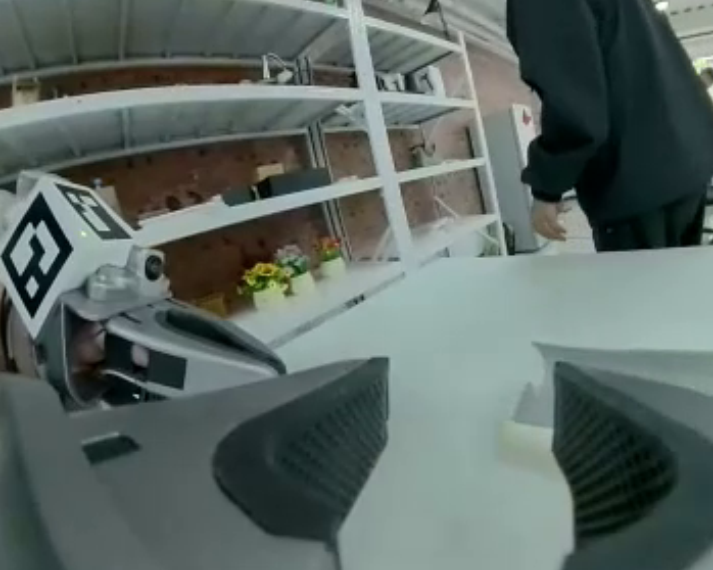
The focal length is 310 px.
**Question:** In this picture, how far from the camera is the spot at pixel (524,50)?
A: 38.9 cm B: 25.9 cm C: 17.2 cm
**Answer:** A

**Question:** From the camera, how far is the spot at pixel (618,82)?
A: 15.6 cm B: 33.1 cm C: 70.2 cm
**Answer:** B

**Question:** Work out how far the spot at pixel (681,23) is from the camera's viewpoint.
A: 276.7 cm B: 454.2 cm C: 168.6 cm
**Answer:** C

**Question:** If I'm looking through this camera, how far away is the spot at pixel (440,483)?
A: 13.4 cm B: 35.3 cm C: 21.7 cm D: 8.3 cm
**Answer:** C

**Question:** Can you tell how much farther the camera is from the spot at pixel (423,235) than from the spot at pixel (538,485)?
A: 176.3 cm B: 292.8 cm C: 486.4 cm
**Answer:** A

